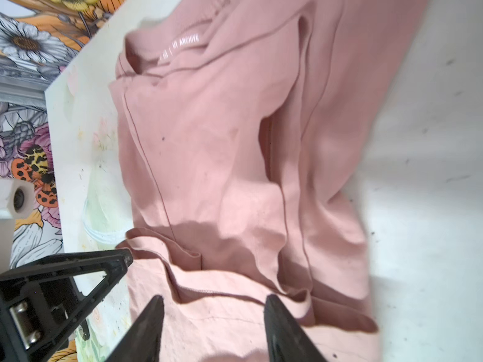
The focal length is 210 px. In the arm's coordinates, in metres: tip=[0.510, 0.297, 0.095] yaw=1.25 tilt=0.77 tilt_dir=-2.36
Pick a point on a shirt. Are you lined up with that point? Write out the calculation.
Shirt: at (212, 159)
Going straight down, the gripper lands at: (266, 261)
Offset right in the image ≈ -0.054 m
Offset up in the image ≈ 0.060 m
Image right, in the arm's axes = (cos(yaw), sin(yaw)) = (cos(1.25), sin(1.25)) = (0.315, 0.949)
Image up, in the arm's axes = (-sin(yaw), cos(yaw)) = (-0.949, 0.315)
Move = offset right × image right + offset up × image up = -0.054 × (0.315, 0.949) + 0.060 × (-0.949, 0.315) = (-0.074, -0.032) m
Goal = tip + move = (0.510, 0.297) + (-0.074, -0.032) = (0.436, 0.265) m
Distance to move = √((-0.074)² + (-0.032)²) = 0.081 m
Lined up (within 0.02 m)? 0.081 ≥ 0.02, so no
